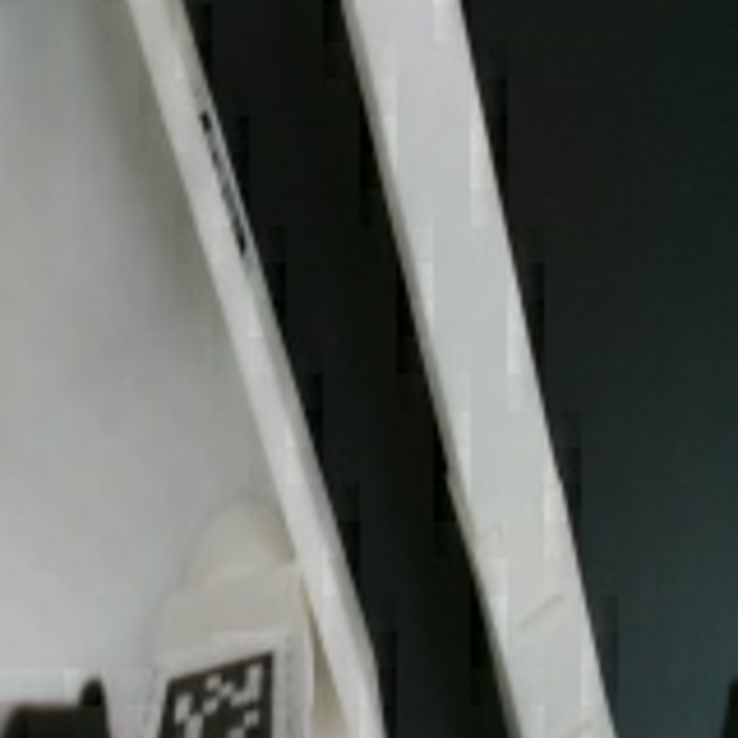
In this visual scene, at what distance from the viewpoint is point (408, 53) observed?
152mm

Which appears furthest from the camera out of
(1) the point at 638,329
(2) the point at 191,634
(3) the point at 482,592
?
(1) the point at 638,329

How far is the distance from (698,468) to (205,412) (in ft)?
0.440

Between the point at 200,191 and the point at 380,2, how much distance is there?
47 mm

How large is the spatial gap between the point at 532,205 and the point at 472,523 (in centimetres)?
5.1

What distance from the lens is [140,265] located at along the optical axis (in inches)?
6.99

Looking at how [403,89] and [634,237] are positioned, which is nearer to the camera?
[403,89]

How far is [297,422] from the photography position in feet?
0.584

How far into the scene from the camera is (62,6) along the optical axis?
168 millimetres

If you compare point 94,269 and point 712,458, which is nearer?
point 94,269

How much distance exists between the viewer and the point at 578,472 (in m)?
0.198

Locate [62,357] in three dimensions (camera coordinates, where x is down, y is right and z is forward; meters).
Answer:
(-0.002, -0.075, 0.178)

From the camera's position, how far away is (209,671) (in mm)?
140

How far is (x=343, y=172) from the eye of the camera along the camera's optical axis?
180 mm

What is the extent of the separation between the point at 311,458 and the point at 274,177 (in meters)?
0.040

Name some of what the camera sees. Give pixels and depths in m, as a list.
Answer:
- tagged leg [237,689]: 0.135 m
- rail [491,412]: 0.165 m

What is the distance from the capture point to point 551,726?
0.176 m

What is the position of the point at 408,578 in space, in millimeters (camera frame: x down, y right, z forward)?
(32, 11, 196)
